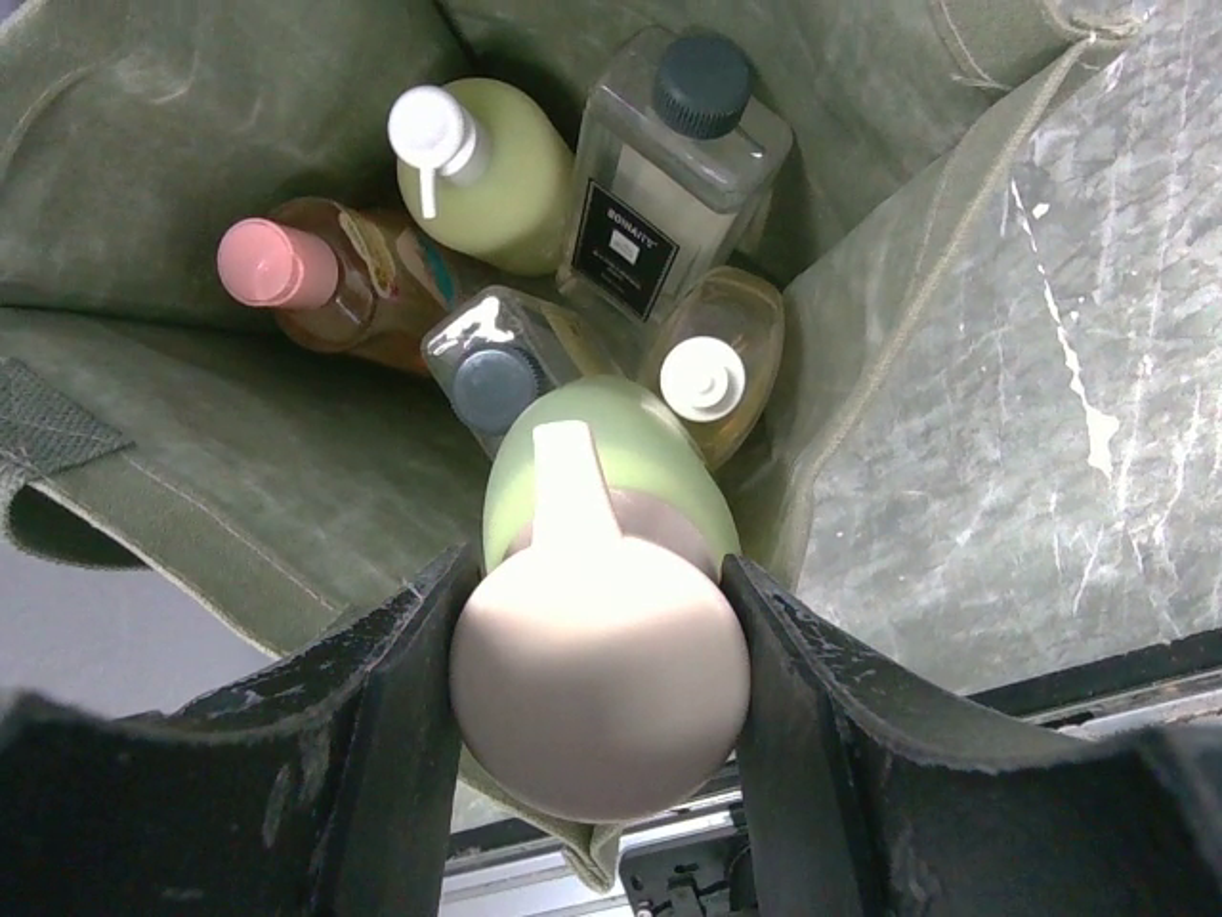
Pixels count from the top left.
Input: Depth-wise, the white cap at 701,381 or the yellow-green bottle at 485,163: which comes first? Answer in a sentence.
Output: Of the yellow-green bottle at 485,163 and the white cap at 701,381, the one nearer the lens is the white cap.
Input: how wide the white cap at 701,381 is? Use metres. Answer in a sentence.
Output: The white cap at 701,381 is roughly 0.030 m across.
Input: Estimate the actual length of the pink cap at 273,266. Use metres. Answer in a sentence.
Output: Tip to tip, the pink cap at 273,266 measures about 0.042 m.
